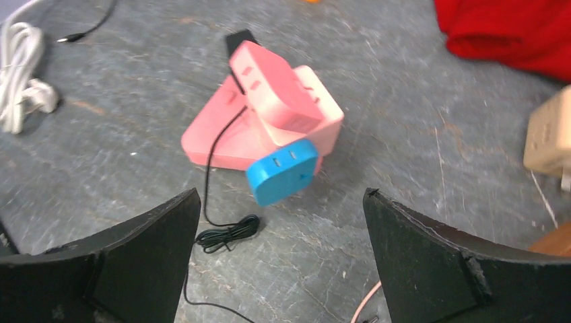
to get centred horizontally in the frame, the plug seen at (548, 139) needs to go left.
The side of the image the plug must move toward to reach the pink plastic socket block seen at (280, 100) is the left.
